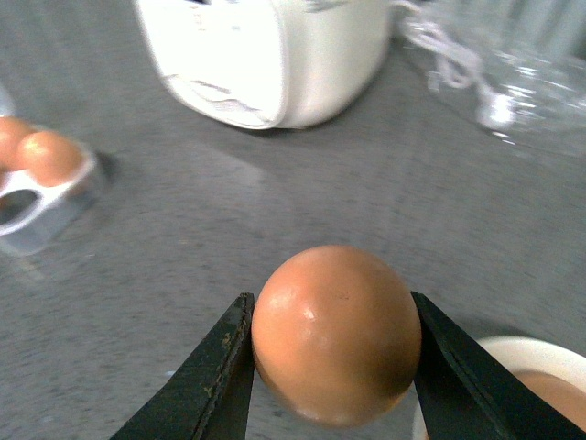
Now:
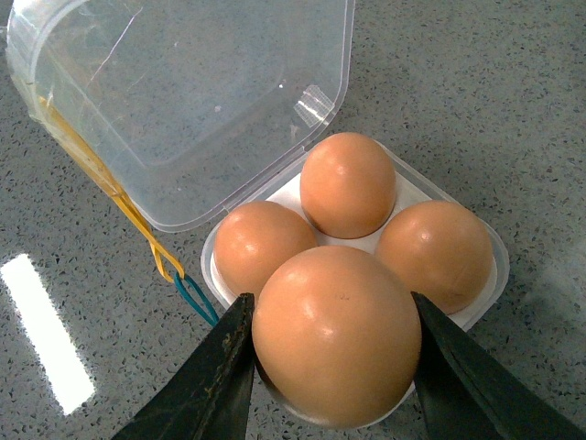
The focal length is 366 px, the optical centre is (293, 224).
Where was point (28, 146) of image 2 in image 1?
out of view
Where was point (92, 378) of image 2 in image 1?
out of view
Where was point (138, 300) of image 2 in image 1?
out of view
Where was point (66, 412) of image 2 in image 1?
out of view
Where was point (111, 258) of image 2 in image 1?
out of view
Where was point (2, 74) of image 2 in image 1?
out of view
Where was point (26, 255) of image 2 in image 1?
out of view
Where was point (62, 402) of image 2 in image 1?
out of view
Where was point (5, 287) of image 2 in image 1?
out of view
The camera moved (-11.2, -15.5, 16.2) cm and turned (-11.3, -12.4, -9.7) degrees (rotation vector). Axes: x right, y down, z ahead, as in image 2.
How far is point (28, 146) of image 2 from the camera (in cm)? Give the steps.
Same point in image 1: out of view, so can't triangulate
Depth by eye ≈ 25.2 cm
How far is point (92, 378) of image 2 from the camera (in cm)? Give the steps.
Same point in image 1: out of view, so can't triangulate
Depth by eye ≈ 17.5 cm
